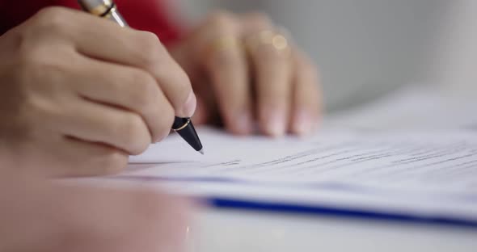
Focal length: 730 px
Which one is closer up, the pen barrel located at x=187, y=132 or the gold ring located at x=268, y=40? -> pen barrel
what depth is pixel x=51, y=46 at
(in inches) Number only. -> 9.9
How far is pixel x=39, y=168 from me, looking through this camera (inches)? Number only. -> 9.8
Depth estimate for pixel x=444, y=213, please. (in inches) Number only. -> 8.9
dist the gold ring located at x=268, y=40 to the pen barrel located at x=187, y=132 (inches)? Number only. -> 5.1
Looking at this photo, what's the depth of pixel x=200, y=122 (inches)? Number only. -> 15.2
